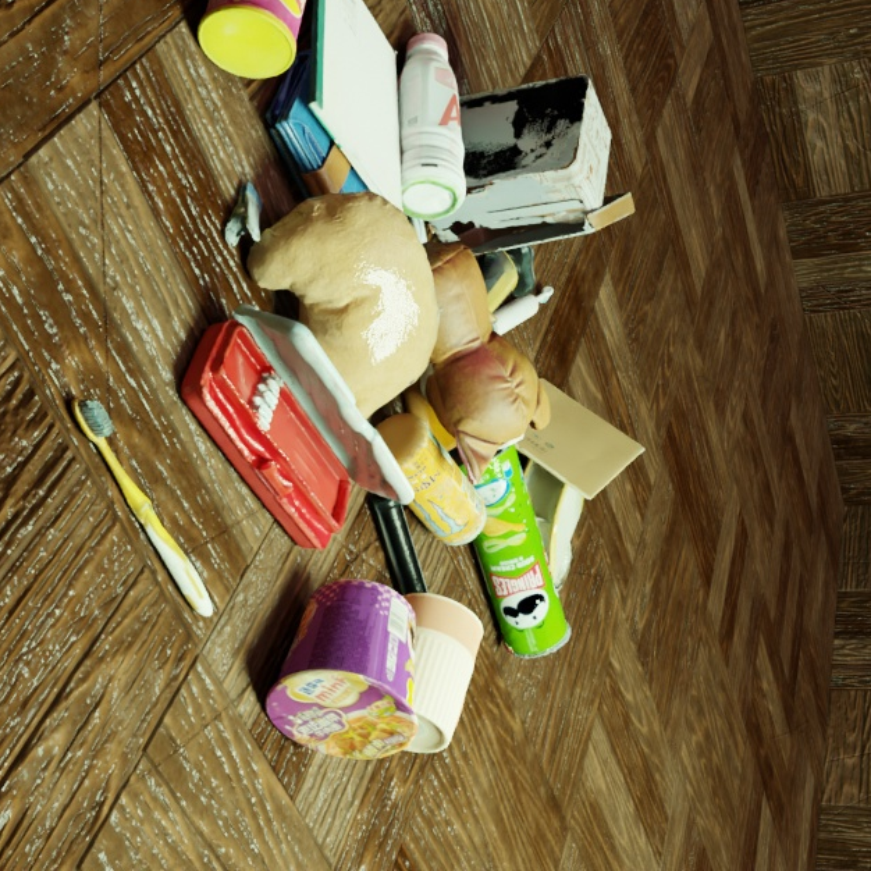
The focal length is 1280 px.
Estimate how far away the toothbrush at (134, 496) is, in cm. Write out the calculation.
Opposite edges: (81, 400), (210, 615)
Physical size across the line of sight ≈ 16.1 cm
Size in pixels = √((210 - 81)² + (615 - 400)²) = 251 px
Depth = focal length · physical size / size in pixels = 1280 · 16.1 / 251 = 82.1 cm
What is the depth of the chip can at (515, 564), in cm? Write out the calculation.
Opposite edges: (487, 466), (544, 656)
Physical size across the line of sight ≈ 19.9 cm
Size in pixels = √((544 - 487)² + (656 - 466)²) = 198 px
Depth = focal length · physical size / size in pixels = 1280 · 19.9 / 198 = 128.6 cm
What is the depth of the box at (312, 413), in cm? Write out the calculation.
Opposite edges: (207, 329), (344, 521)
Physical size across the line of sight ≈ 17.3 cm
Size in pixels = √((344 - 207)² + (521 - 329)²) = 236 px
Depth = focal length · physical size / size in pixels = 1280 · 17.3 / 236 = 93.8 cm
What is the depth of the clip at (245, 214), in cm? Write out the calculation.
Opposite edges: (250, 181), (250, 239)
Physical size across the line of sight ≈ 4.3 cm
Size in pixels = 239 - 181 = 58 px
Depth = focal length · physical size / size in pixels = 1280 · 4.3 / 58 = 94.9 cm
